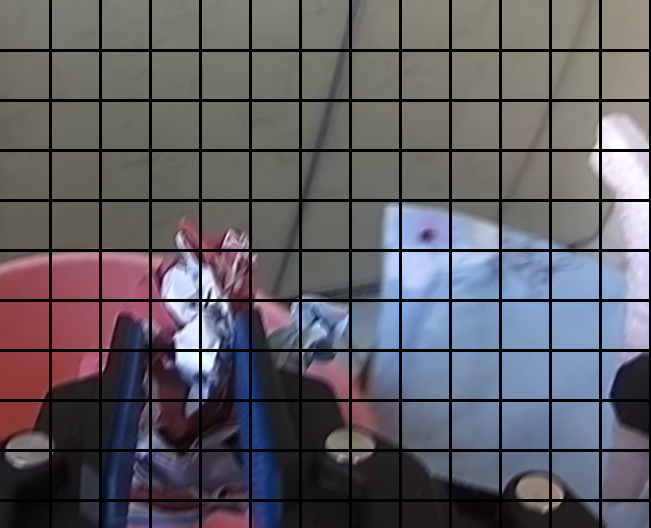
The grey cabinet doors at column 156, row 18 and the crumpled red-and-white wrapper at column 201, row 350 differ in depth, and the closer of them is the crumpled red-and-white wrapper.
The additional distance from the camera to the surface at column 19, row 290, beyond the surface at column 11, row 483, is 21.1 centimetres.
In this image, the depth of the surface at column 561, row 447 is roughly 30.1 centimetres.
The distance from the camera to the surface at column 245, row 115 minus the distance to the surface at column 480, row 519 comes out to 57.4 centimetres.
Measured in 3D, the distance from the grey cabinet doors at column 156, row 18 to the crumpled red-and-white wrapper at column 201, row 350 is 49.4 centimetres.
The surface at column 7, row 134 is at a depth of 54.1 centimetres.
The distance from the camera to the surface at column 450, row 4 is 67.2 centimetres.
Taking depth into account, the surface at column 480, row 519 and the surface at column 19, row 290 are 26.3 centimetres apart.
